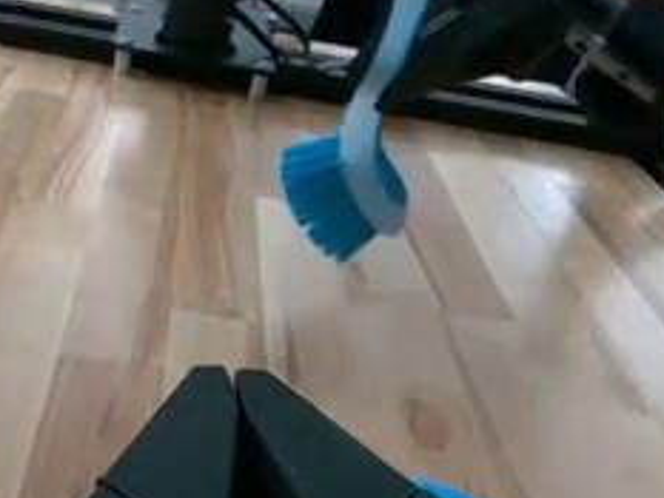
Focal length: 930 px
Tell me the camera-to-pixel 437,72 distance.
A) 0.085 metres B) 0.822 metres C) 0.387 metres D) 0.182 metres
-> C
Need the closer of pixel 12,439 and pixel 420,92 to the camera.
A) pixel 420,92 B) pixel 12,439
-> B
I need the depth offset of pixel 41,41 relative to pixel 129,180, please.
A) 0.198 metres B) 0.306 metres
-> A
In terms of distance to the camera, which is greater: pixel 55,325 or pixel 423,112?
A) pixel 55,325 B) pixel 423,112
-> B
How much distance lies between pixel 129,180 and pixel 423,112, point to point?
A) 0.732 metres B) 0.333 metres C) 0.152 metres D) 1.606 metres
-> B
